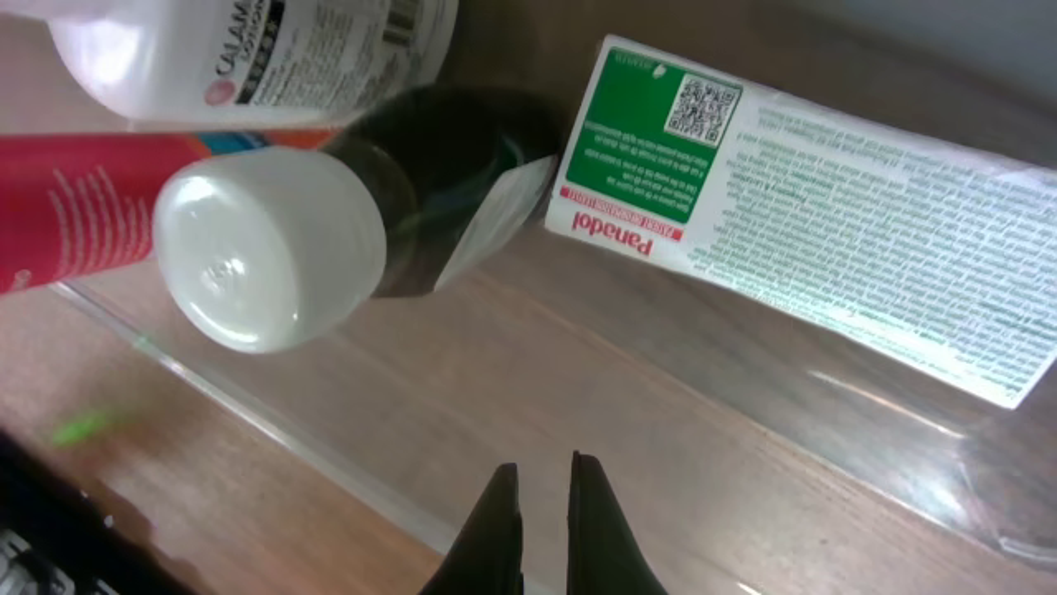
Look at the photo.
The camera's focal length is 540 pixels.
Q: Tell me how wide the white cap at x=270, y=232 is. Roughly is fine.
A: My estimate is 4 centimetres.
